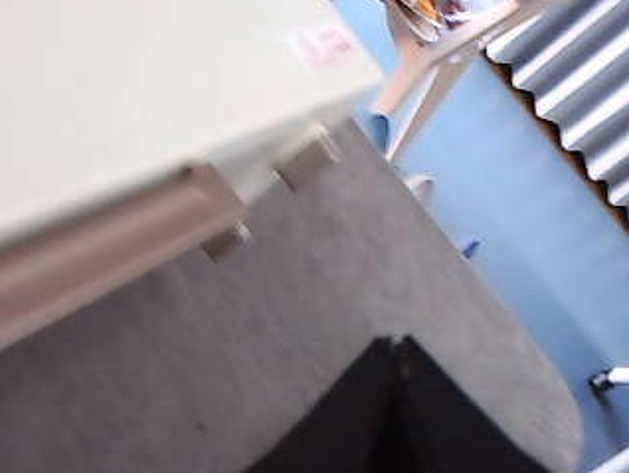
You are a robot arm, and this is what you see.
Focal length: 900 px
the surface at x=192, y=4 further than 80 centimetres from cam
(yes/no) no
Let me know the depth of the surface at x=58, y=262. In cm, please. 28.1 centimetres
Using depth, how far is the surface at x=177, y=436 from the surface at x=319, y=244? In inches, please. 8.9 inches
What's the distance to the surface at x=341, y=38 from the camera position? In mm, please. 447 millimetres
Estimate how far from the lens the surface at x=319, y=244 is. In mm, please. 698 millimetres
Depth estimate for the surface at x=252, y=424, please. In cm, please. 55.5 centimetres
